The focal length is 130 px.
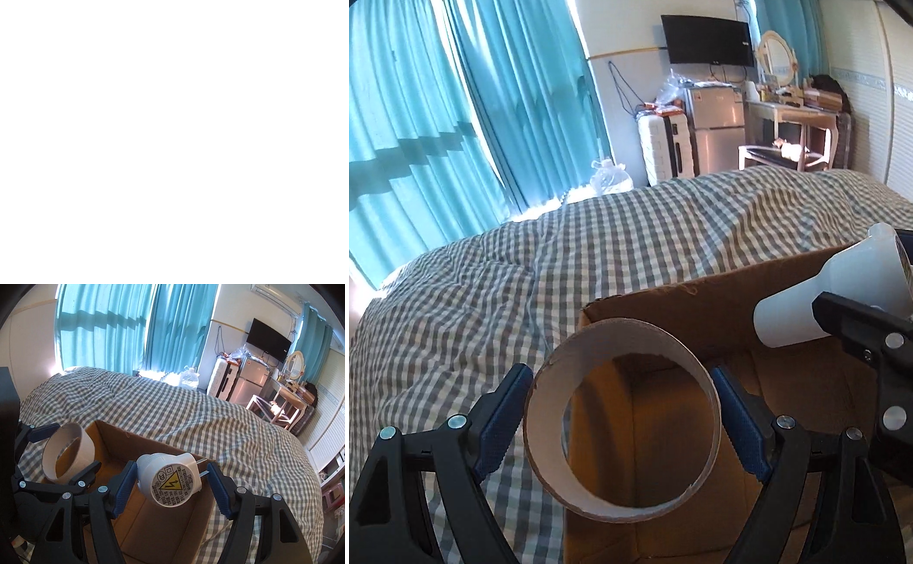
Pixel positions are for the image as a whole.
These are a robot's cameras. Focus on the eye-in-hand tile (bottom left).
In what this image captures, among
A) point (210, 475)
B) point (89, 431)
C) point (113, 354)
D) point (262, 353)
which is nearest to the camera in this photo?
point (210, 475)

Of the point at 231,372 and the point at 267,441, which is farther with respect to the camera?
the point at 231,372

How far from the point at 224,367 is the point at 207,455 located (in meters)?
1.50

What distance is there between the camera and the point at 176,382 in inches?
62.57

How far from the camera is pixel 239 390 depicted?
1617 millimetres

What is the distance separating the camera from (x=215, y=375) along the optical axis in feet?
5.06

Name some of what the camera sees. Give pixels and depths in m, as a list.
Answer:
- white plug [170, 480]: 0.087 m

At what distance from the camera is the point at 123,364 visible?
4.705 feet

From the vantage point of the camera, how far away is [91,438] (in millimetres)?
199

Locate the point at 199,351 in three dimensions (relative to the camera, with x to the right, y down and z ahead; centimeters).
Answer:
(41.4, -119.2, 179.4)

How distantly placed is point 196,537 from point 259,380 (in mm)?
1916

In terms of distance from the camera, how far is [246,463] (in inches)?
11.71

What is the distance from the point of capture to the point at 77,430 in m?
0.15

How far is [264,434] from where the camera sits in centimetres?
40.1

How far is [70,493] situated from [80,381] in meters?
0.52

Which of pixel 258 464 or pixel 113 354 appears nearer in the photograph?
pixel 258 464

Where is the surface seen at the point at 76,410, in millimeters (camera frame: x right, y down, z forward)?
(-281, -53, 315)

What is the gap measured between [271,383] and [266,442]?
6.018 feet
